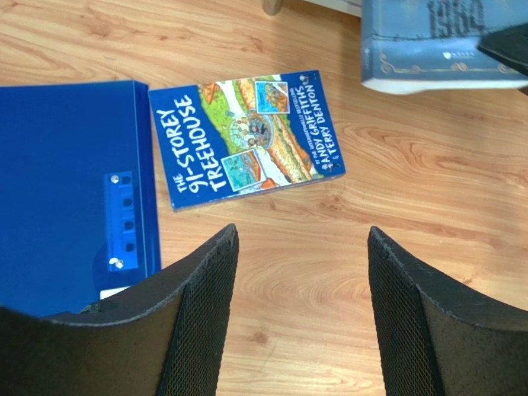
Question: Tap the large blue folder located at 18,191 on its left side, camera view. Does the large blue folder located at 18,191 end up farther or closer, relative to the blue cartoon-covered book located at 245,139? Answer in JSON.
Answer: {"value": "closer"}

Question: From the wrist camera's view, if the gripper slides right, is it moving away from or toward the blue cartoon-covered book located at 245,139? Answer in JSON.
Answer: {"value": "away from"}

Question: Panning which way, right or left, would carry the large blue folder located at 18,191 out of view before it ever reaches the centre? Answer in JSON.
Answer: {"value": "right"}

